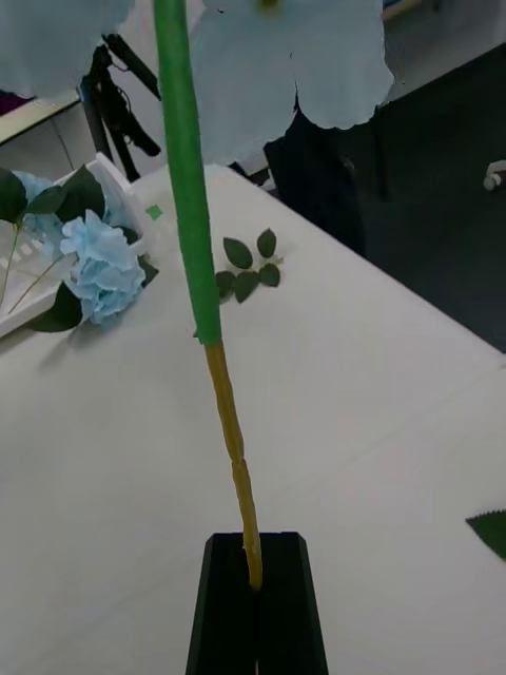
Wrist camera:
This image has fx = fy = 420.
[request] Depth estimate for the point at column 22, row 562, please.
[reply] 38.6 centimeters.
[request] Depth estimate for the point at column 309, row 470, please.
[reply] 35.7 centimeters.
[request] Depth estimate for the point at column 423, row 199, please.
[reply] 180.6 centimeters.
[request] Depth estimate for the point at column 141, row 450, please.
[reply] 43.2 centimeters.
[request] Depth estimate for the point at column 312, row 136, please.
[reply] 105.1 centimeters.
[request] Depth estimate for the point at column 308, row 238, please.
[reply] 59.3 centimeters.
